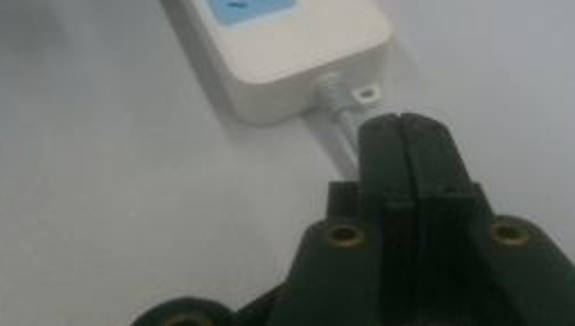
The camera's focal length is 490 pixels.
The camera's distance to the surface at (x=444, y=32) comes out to 238 mm.
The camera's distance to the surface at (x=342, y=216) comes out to 82 mm.
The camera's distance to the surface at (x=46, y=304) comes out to 176 mm.
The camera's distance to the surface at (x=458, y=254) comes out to 74 mm.
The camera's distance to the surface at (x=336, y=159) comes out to 201 mm.
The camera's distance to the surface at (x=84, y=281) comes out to 179 mm.
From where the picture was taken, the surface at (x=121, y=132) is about 209 mm away.
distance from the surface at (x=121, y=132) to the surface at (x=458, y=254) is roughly 166 mm
